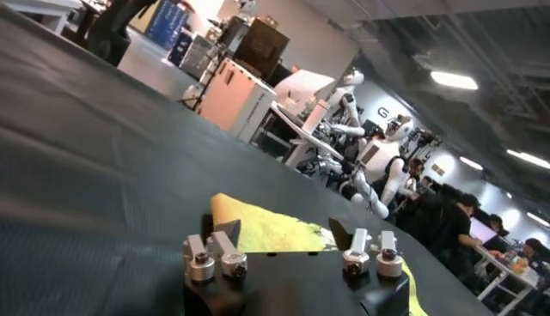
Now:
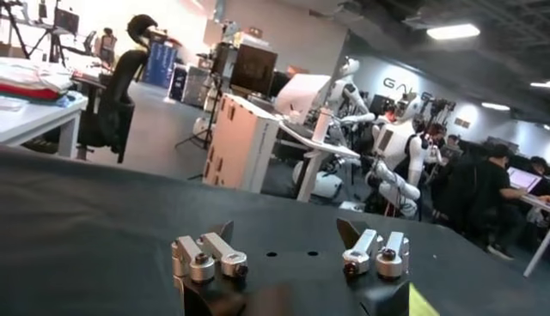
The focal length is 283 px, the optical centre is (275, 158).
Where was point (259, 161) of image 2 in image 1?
[245, 128]
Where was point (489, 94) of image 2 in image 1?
[469, 150]
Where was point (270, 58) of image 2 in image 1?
[281, 41]
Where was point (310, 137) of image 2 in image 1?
[300, 126]
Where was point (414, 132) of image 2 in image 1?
[398, 155]
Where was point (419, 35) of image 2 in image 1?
[423, 75]
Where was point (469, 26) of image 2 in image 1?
[470, 80]
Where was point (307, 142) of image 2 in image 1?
[296, 128]
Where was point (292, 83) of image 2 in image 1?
[295, 76]
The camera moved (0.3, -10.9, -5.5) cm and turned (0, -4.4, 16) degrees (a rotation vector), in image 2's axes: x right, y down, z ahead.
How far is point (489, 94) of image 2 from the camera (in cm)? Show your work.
Match in image 1: (469, 150)
Lens distortion: small
Corrected for the turn = (469, 150) rotated by (0, 4.4, -16) degrees = (492, 90)
Shift in y = 90 − 94 = -4 px, too small to triangulate
Depth ≈ 585.9 cm
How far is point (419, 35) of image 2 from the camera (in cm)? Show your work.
Match in image 1: (423, 75)
Lens distortion: small
Corrected for the turn = (423, 75) rotated by (0, 4.4, -16) degrees = (421, 29)
Shift in y = 29 − 35 = -6 px, too small to triangulate
Depth ≈ 636.5 cm
